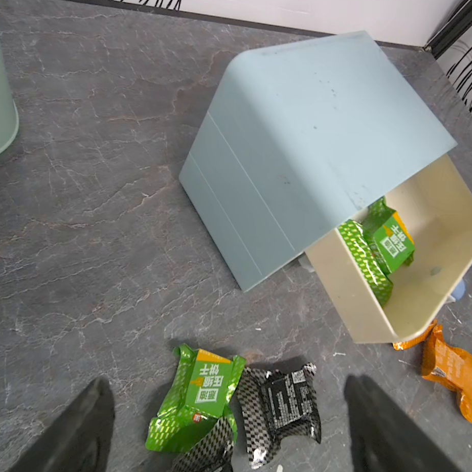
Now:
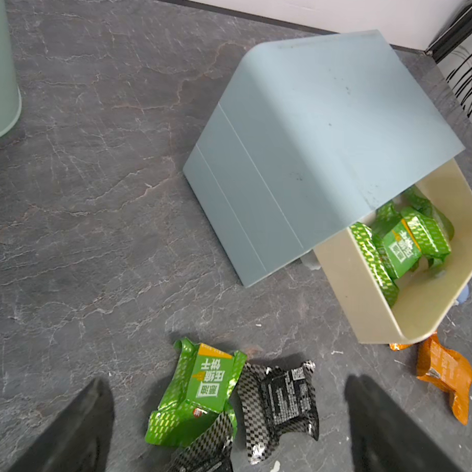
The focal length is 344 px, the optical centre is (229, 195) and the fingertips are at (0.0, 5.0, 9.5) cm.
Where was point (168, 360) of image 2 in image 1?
[168, 367]
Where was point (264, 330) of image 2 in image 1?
[264, 334]
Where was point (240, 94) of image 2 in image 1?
[226, 102]
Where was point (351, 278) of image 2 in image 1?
[342, 278]
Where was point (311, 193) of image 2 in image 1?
[298, 196]
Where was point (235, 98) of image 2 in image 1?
[222, 106]
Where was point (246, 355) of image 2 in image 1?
[245, 360]
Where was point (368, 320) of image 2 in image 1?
[361, 319]
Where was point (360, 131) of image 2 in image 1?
[346, 132]
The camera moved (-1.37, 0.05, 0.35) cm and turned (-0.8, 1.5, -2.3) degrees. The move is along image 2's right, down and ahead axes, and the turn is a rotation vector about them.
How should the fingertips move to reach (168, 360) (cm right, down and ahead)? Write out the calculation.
In image 1: (168, 367)
Lens distortion: small
Without the rotation = (168, 367) rotated by (0.8, -1.5, 2.3) degrees = (152, 359)
Parallax in x = 152 - 168 = -16 px
Pixels from centre = 152 - 229 = -77 px
Depth = (focal length · move right - pixels from centre · move ahead) / parallax = (344 · (-1.37) - (-77) · 0.35) / (-16) = (-471.28 - (-26.95)) / (-16) = -444.33 / (-16) = 27.8 cm
Right of the camera ≈ -4.9 cm
Down from the camera ≈ 12.4 cm
From the fingertips = (right, down, depth) - fingertips = (-4.9, 12.4, 27.8) - (0.0, 5.0, 9.5) = (-4.9, 7.4, 18.3) cm
Between the fingers? no
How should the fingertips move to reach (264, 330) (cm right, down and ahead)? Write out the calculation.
In image 1: (264, 334)
Lens distortion: small
Without the rotation = (264, 334) rotated by (0.8, -1.5, 2.3) degrees = (249, 329)
Parallax in x = 249 - 264 = -15 px
Pixels from centre = 249 - 229 = 20 px
Depth = (focal length · move right - pixels from centre · move ahead) / parallax = (344 · (-1.37) - 20 · 0.35) / (-15) = (-471.28 - 7) / (-15) = -478.28 / (-15) = 31.9 cm
Right of the camera ≈ 3.3 cm
Down from the camera ≈ 11.7 cm
From the fingertips = (right, down, depth) - fingertips = (3.3, 11.7, 31.9) - (0.0, 5.0, 9.5) = (3.3, 6.7, 22.4) cm
Between the fingers? no
